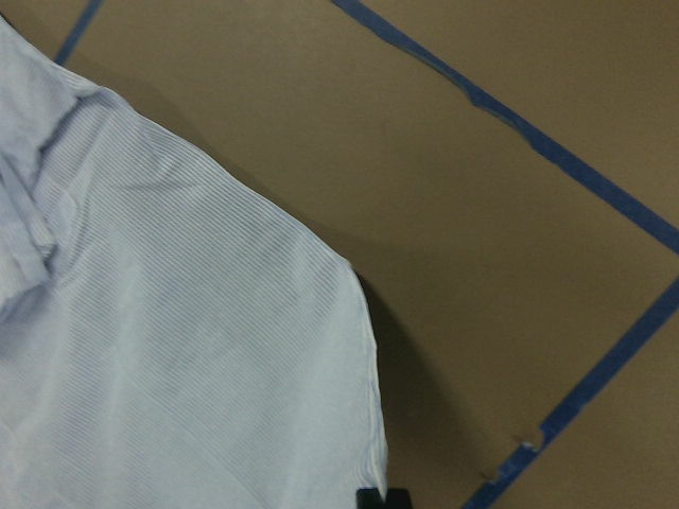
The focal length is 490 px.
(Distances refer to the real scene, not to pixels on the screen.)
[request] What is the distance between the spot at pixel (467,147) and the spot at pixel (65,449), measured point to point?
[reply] Just about 0.330 meters.
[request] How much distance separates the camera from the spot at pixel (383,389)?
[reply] It's about 0.286 meters away.
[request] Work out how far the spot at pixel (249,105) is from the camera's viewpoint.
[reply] I'd estimate 0.312 meters.
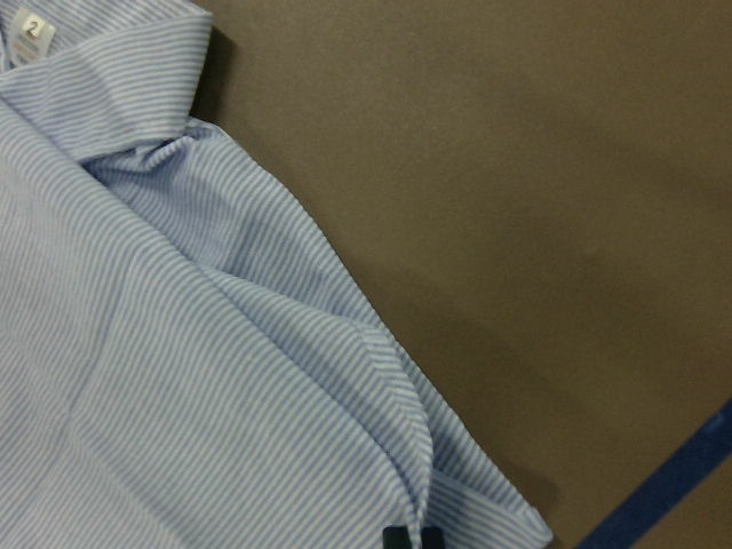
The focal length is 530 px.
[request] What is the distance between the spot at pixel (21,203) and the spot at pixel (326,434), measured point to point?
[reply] Just about 0.152 meters.
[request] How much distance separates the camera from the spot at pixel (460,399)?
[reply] It's about 0.170 meters away.
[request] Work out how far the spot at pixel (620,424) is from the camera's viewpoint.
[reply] I'd estimate 0.155 meters.
